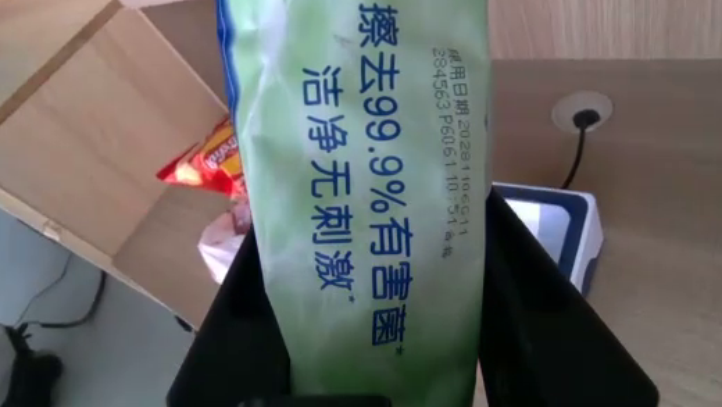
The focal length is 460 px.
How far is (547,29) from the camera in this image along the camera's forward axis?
51.2 cm

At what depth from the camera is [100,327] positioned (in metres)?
1.83

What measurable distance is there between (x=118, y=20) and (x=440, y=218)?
735mm

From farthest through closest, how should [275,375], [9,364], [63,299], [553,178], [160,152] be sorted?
[63,299]
[9,364]
[160,152]
[553,178]
[275,375]

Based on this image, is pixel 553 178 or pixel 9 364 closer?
pixel 553 178

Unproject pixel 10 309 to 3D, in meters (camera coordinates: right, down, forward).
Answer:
(-1.693, 0.511, 2.098)

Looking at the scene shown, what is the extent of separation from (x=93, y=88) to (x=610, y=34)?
0.68 metres

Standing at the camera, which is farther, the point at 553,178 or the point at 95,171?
the point at 95,171

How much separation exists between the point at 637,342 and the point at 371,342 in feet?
1.15

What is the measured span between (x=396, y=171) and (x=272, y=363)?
38 millimetres

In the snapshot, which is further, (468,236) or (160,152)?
(160,152)

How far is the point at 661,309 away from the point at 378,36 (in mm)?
384

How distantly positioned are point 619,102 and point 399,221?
509 mm

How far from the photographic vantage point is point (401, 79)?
0.07 meters

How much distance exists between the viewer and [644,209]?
414 mm

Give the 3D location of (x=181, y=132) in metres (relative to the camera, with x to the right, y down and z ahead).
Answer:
(-0.308, -0.122, 0.762)

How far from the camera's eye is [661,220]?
401 millimetres

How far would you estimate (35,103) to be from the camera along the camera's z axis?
606 mm

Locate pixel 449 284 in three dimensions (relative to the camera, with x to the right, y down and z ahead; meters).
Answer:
(0.015, 0.014, 0.081)

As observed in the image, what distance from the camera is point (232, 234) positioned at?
0.50 metres

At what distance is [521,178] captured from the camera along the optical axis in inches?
19.38

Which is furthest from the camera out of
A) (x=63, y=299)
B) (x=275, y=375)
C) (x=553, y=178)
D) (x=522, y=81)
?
(x=63, y=299)

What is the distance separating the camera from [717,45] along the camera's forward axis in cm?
43.0
